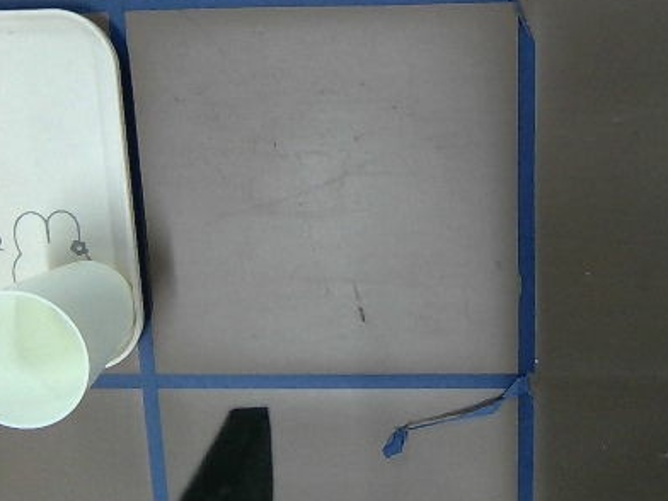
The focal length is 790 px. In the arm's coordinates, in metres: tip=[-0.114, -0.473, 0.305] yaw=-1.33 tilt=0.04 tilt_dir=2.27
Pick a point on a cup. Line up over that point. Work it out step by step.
Cup: at (31, 343)
Spot straight below the gripper: (493, 168)
Error right in the picture ≈ -0.279 m
Error up in the picture ≈ -0.099 m
Picture right, in the arm's axes = (cos(yaw), sin(yaw)) = (cos(-1.33), sin(-1.33)) = (0.238, -0.971)
Picture up, in the arm's axes = (-sin(yaw), cos(yaw)) = (0.971, 0.238)
Move = error right · picture right + error up · picture up = -0.279 · (0.238, -0.971) + (-0.099) · (0.971, 0.238) = (-0.163, 0.247) m
New position = tip + move = (-0.114, -0.473) + (-0.163, 0.247) = (-0.277, -0.226) m
Distance to move = √((-0.163)² + 0.247²) = 0.296 m
Already lined up (within 0.02 m)? 0.296 ≥ 0.02, so no
